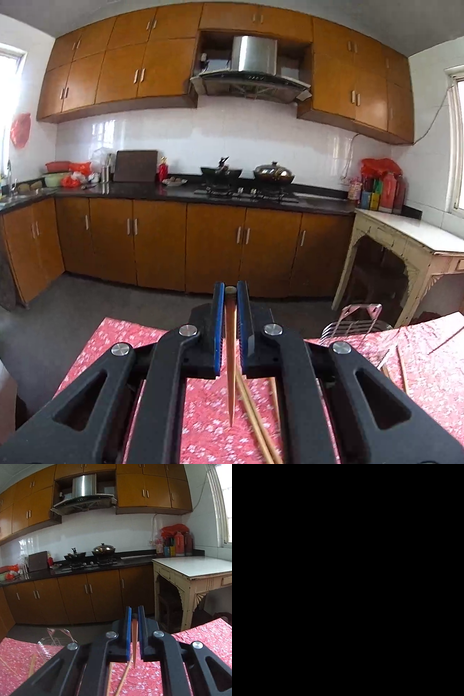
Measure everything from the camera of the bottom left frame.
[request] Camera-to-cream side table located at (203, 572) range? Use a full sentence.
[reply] The estimated depth of the cream side table located at (203, 572) from the camera is 64 centimeters.
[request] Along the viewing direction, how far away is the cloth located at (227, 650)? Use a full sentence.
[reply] From the look of it, the cloth located at (227, 650) is 28 centimeters from the camera.
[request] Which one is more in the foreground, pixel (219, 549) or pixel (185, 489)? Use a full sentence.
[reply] Checking pixel (219, 549) against pixel (185, 489), the one with less depth is pixel (219, 549).
